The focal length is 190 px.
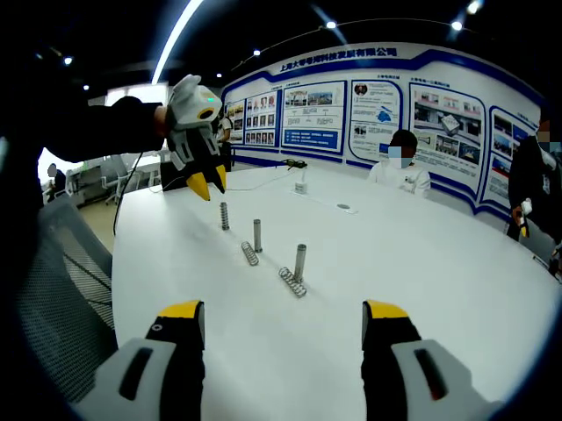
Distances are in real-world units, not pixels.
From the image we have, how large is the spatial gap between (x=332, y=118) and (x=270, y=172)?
172.6 cm

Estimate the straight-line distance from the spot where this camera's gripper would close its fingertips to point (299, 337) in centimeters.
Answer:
7.8

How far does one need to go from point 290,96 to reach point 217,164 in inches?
113.45

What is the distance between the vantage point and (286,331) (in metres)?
0.172

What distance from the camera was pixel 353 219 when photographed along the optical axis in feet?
1.506

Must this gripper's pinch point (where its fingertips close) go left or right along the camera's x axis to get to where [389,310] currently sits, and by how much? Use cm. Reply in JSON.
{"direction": "right", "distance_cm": 7.8}

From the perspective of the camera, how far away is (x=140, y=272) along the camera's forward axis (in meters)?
0.222

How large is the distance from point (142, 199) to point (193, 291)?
0.542m

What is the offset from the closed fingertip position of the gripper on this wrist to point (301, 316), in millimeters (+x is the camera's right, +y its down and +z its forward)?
(16, 53, 67)

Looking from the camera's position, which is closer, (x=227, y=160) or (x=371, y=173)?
(x=371, y=173)

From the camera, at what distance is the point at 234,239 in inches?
13.47

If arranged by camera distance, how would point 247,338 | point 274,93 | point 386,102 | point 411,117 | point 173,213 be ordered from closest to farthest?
point 247,338, point 173,213, point 411,117, point 386,102, point 274,93

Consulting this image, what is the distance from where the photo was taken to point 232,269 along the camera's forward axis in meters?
0.263

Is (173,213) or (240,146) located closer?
(173,213)

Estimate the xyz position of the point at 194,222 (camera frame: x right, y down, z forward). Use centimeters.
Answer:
(-21.1, 1.2, 40.0)

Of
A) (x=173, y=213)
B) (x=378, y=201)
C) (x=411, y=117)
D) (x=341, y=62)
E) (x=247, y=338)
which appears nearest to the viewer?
(x=247, y=338)

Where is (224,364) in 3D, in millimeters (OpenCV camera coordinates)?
(-57, 140, 127)

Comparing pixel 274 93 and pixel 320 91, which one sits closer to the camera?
pixel 320 91

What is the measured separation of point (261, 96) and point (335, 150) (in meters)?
1.887

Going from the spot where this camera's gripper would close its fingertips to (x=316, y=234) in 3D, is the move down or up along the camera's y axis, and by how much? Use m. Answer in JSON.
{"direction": "up", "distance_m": 0.026}

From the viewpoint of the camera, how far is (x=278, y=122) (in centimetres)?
282.6

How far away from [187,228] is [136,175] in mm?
2188

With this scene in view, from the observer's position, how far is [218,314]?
184 millimetres

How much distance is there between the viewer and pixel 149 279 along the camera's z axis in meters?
0.213

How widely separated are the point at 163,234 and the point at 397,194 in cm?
93.0

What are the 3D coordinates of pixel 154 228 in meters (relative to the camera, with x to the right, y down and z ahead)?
(-0.300, 0.026, 0.354)

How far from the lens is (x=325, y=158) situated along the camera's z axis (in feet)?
8.033
